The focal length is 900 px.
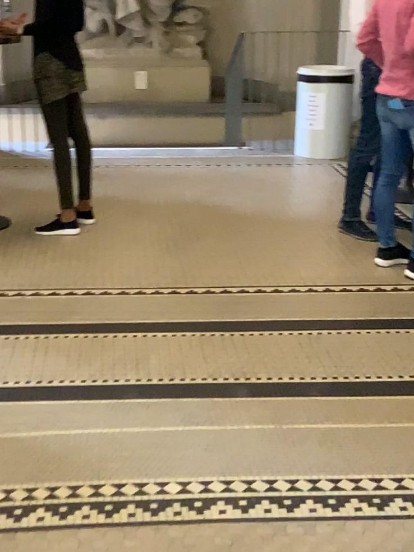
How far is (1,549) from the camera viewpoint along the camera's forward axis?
2331 millimetres

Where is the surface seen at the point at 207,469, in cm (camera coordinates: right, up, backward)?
(0, -57, -269)

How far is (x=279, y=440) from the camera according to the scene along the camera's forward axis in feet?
9.39

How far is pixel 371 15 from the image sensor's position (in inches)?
168

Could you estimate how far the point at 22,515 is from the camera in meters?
2.46

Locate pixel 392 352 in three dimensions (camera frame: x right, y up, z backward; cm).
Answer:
(71, -29, -354)

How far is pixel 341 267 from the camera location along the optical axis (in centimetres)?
454

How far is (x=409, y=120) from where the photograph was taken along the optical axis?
14.2 feet

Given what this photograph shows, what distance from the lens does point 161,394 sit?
3.16 meters

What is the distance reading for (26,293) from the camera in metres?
4.12

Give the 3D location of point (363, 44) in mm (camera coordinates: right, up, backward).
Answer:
(769, 1136, -4386)

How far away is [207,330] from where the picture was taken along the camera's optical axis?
12.3 ft
